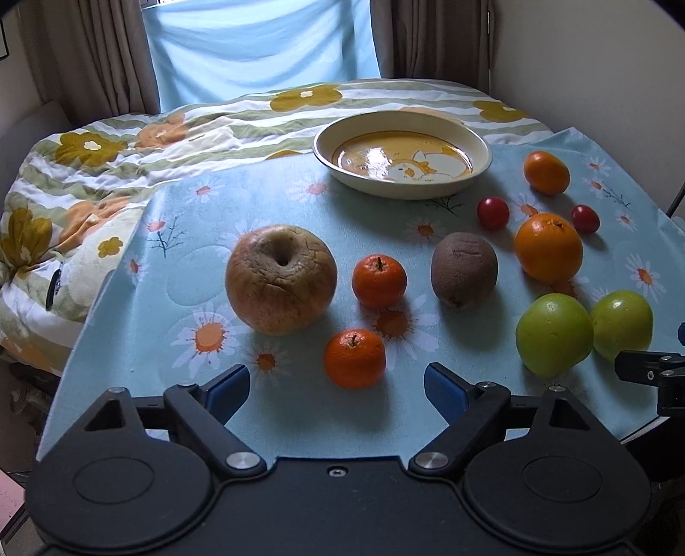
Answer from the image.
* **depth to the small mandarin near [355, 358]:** 0.174m.
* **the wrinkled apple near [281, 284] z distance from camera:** 0.174m.
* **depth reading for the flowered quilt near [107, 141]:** 0.913m.
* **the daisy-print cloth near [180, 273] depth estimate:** 0.266m.
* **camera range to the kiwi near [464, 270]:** 0.198m.
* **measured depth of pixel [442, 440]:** 0.068m.
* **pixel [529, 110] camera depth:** 0.983m.
